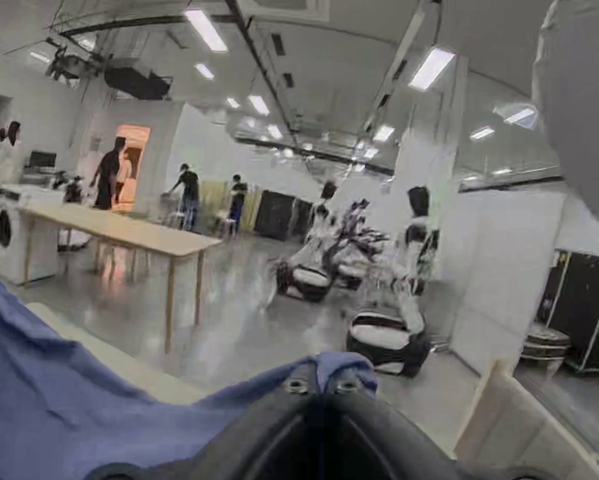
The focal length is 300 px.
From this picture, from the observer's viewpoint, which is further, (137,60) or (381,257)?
(137,60)

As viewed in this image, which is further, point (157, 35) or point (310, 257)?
point (157, 35)

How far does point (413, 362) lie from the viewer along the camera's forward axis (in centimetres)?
214.1

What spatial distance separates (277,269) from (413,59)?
562.1cm

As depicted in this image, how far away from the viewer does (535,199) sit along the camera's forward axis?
1.97 meters

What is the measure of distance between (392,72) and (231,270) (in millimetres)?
4730

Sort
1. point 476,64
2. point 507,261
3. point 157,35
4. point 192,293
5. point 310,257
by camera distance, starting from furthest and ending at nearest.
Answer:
point 157,35, point 476,64, point 310,257, point 192,293, point 507,261

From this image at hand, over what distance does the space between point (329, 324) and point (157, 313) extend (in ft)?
5.86

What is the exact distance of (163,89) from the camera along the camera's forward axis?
20.366ft

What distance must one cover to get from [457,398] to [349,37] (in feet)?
22.56

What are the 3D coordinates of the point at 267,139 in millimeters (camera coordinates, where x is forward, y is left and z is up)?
(8383, 973, 2966)

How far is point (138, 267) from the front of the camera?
307.9cm

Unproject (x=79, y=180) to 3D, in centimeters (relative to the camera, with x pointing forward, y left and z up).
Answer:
(329.2, 303.3, 81.3)

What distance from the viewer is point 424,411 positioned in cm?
171.2

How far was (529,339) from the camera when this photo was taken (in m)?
2.50

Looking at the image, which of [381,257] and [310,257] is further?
[310,257]

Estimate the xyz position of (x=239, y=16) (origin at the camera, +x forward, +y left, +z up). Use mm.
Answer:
(3389, 914, 3173)

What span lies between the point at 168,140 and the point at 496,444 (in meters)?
7.56

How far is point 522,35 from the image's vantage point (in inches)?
130.57

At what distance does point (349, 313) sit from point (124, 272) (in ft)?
9.24

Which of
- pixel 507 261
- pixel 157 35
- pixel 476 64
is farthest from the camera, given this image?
pixel 157 35

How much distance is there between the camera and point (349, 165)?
8.44 m

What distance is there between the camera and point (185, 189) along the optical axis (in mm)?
6610
